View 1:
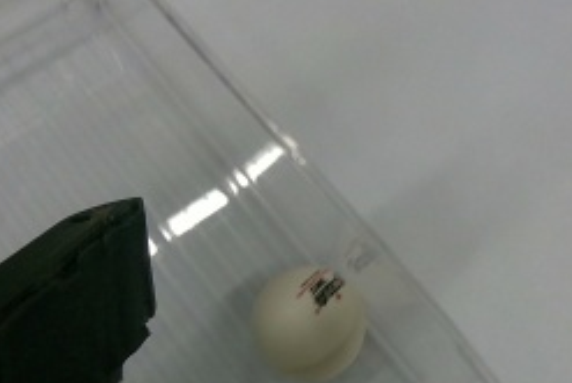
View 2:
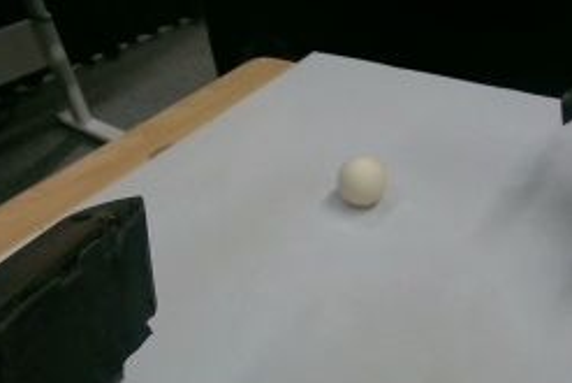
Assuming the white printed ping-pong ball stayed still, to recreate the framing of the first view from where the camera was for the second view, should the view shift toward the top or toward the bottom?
toward the top
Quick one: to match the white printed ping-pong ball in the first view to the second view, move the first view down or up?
up
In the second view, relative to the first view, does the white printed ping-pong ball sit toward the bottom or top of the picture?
top
